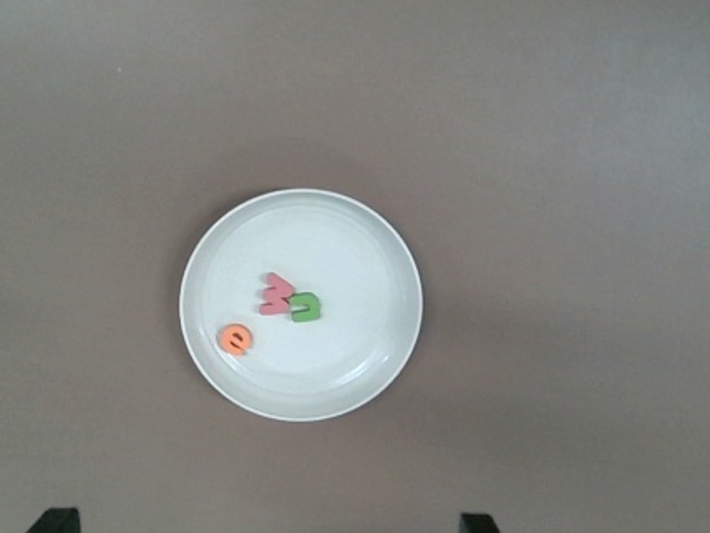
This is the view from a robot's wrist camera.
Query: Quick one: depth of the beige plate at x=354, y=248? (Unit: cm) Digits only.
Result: 53.3
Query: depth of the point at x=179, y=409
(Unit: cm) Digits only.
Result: 55.6
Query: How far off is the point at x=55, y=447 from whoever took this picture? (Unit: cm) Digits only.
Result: 55.2
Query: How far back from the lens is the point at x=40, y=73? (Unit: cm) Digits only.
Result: 48.4
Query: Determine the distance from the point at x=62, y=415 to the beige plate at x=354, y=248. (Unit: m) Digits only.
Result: 0.296
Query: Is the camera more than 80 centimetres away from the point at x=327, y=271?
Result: No.
